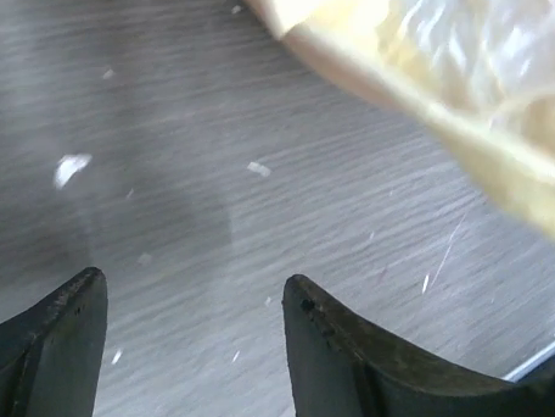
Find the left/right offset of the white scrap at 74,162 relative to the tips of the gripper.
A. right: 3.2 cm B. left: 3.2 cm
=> B. left: 3.2 cm
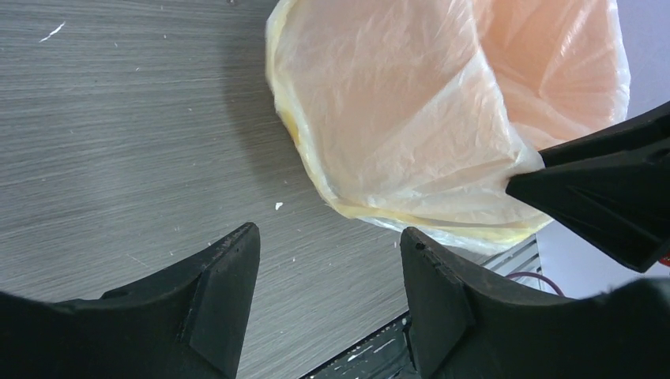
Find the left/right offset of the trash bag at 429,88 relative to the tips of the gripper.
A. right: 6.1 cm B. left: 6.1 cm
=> A. right: 6.1 cm
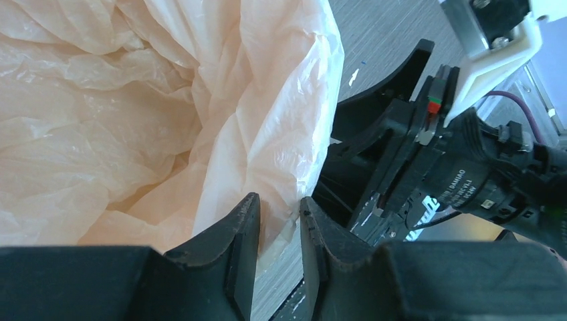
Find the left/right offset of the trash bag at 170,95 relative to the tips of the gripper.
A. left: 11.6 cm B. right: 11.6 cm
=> A. left: 11.6 cm
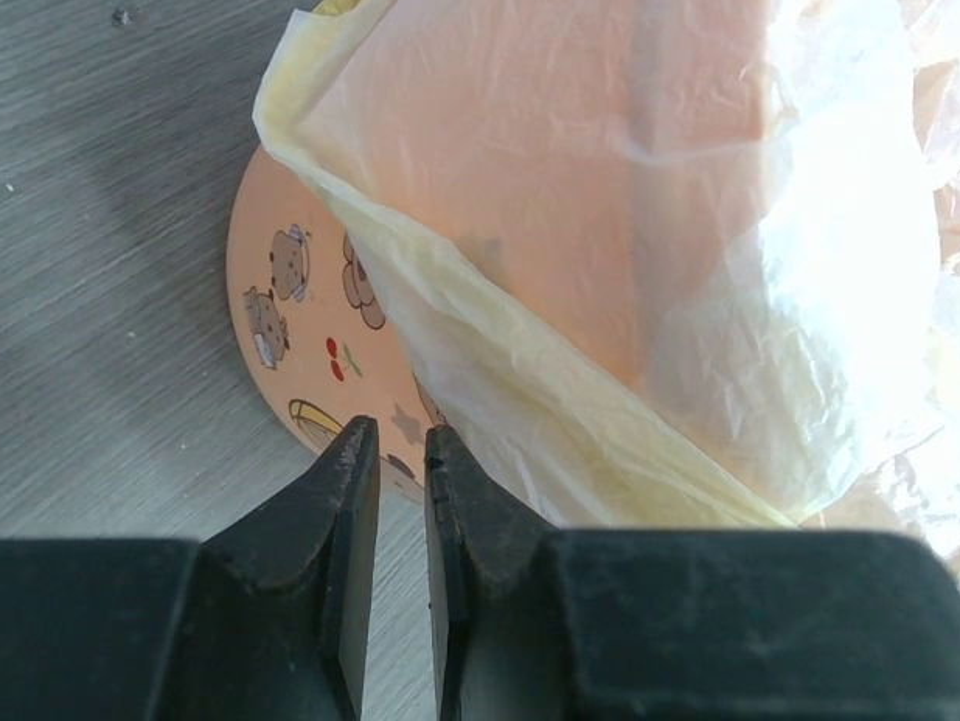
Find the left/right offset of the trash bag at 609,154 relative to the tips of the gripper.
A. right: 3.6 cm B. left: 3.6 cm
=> A. right: 3.6 cm
